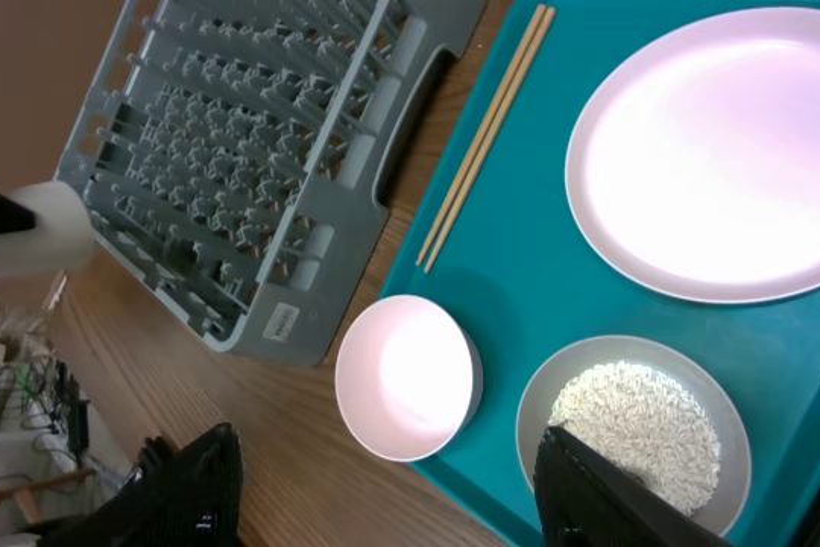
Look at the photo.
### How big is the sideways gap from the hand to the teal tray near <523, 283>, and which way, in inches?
Right: 4.0in

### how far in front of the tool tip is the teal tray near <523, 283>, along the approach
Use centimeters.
26.5cm

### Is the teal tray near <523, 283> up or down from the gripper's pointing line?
Down

